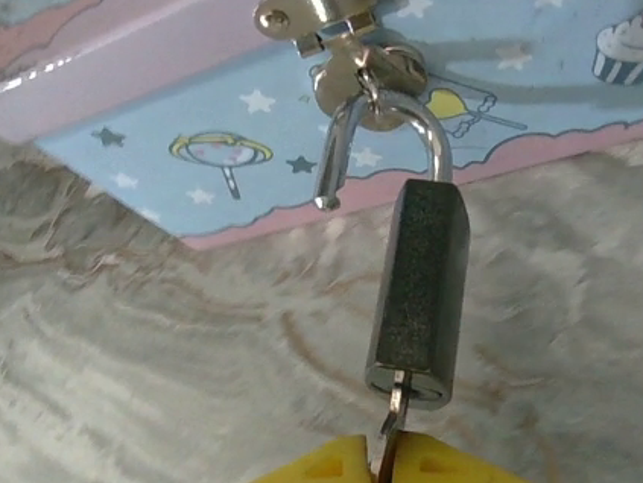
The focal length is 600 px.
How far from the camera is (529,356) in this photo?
0.119 meters

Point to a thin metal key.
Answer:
[391, 416]

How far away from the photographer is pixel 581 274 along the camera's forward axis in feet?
0.397

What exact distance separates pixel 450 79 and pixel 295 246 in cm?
6.9

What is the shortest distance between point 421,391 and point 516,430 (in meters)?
0.039

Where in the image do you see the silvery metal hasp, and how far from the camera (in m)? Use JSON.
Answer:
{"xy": [321, 0], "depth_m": 0.093}

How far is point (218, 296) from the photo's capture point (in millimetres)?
171

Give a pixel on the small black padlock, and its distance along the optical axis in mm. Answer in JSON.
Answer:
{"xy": [423, 277], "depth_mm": 84}

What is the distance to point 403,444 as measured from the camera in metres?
0.086

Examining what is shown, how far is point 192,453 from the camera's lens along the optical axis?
15.1 cm

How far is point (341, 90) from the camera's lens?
108 millimetres

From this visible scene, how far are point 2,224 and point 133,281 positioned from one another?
0.091 meters

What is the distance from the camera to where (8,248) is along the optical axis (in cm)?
23.7

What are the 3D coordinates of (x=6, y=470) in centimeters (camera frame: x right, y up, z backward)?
(-9.2, -6.7, -18.2)

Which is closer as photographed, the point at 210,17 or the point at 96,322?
the point at 210,17

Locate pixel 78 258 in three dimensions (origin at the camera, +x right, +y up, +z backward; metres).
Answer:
(-0.083, -0.006, -0.212)

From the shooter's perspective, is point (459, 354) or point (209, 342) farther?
point (209, 342)

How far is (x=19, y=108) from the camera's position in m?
0.122

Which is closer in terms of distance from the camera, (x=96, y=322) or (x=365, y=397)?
(x=365, y=397)

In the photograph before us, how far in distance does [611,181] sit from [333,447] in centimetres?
8.6
